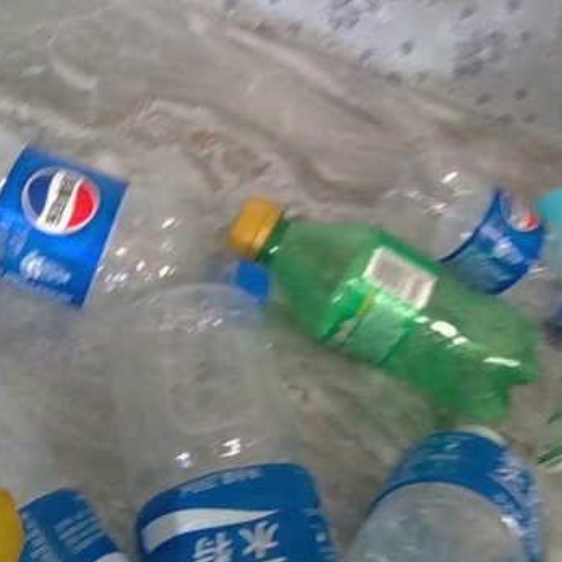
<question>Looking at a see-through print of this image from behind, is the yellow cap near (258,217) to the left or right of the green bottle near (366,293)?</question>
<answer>right</answer>
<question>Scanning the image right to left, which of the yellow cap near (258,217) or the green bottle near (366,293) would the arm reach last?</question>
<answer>the yellow cap</answer>
